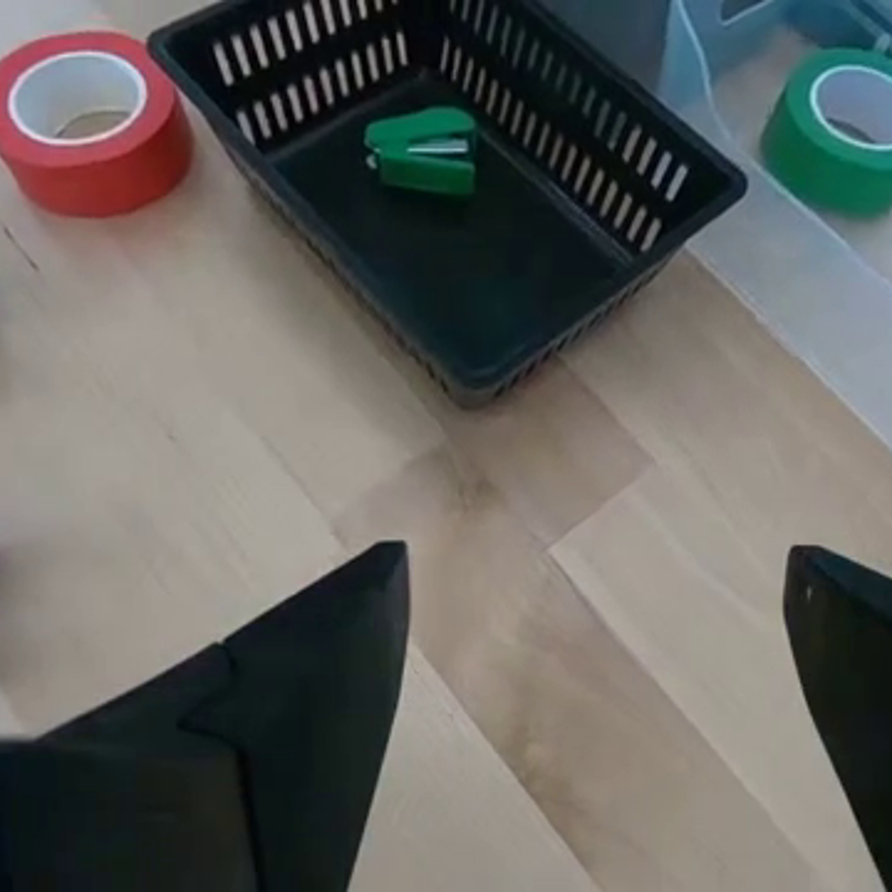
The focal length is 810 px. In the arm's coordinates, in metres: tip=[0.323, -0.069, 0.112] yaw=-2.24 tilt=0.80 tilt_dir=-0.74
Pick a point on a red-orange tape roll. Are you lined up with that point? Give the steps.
Red-orange tape roll: pixel (73, 75)
Where the gripper would land, going straight down: (534, 705)
Error right in the picture ≈ -0.163 m
Error up in the picture ≈ 0.206 m
Picture right, in the arm's axes = (cos(yaw), sin(yaw)) = (cos(-2.24), sin(-2.24)) = (-0.620, -0.784)
Picture up, in the arm's axes = (-sin(yaw), cos(yaw)) = (0.784, -0.620)
Move = error right * picture right + error up * picture up = -0.163 * (-0.620, -0.784) + 0.206 * (0.784, -0.620) = (0.263, 0.000) m
Goal = tip + move = (0.323, -0.069) + (0.263, 0.000) = (0.586, -0.069) m
Distance to move = sqrt(0.263^2 + 0.000^2) = 0.263 m
Lined up (within 0.02 m)? 0.263 >= 0.02, so no
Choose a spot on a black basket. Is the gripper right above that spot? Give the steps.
Black basket: pixel (496, 271)
Where the gripper would land, going straight down: (534, 705)
Error right in the picture ≈ -0.014 m
Error up in the picture ≈ 0.146 m
Picture right, in the arm's axes = (cos(yaw), sin(yaw)) = (cos(-2.24), sin(-2.24)) = (-0.620, -0.784)
Picture up, in the arm's axes = (-sin(yaw), cos(yaw)) = (0.784, -0.620)
Move = error right * picture right + error up * picture up = -0.014 * (-0.620, -0.784) + 0.146 * (0.784, -0.620) = (0.123, -0.080) m
Goal = tip + move = (0.323, -0.069) + (0.123, -0.080) = (0.446, -0.149) m
Distance to move = sqrt(0.123^2 + (-0.080)^2) = 0.147 m
Lined up (within 0.02 m)? 0.147 >= 0.02, so no
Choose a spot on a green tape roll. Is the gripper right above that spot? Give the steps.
Green tape roll: pixel (856, 135)
Where the gripper would land, going straight down: (534, 705)
Error right in the picture ≈ 0.126 m
Error up in the picture ≈ 0.213 m
Picture right, in the arm's axes = (cos(yaw), sin(yaw)) = (cos(-2.24), sin(-2.24)) = (-0.620, -0.784)
Picture up, in the arm's axes = (-sin(yaw), cos(yaw)) = (0.784, -0.620)
Move = error right * picture right + error up * picture up = 0.126 * (-0.620, -0.784) + 0.213 * (0.784, -0.620) = (0.089, -0.231) m
Goal = tip + move = (0.323, -0.069) + (0.089, -0.231) = (0.412, -0.300) m
Distance to move = sqrt(0.089^2 + (-0.231)^2) = 0.248 m
Lined up (within 0.02 m)? 0.248 >= 0.02, so no
